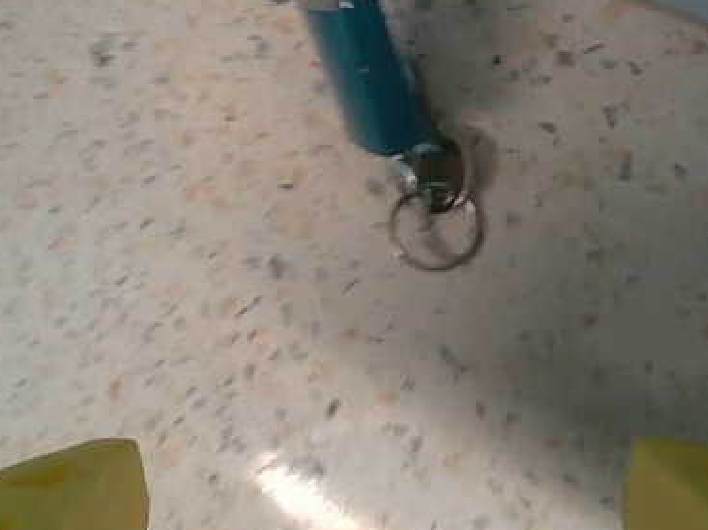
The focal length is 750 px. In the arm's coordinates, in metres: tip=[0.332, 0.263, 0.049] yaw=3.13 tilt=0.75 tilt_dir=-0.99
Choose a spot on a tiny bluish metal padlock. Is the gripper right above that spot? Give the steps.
Tiny bluish metal padlock: at (376, 87)
Spot straight below the gripper: (485, 431)
Offset right in the image ≈ -0.006 m
Offset up in the image ≈ 0.053 m
Image right, in the arm's axes = (cos(yaw), sin(yaw)) = (cos(3.13), sin(3.13)) = (-1.000, 0.012)
Image up, in the arm's axes = (-sin(yaw), cos(yaw)) = (-0.012, -1.000)
Move = offset right × image right + offset up × image up = -0.006 × (-1.000, 0.012) + 0.053 × (-0.012, -1.000) = (0.005, -0.053) m
Target = tip + move = (0.332, 0.263) + (0.005, -0.053) = (0.337, 0.210) m
Length of the move = √(0.005² + (-0.053)²) = 0.053 m
Lined up (within 0.02 m)? 0.053 ≥ 0.02, so no
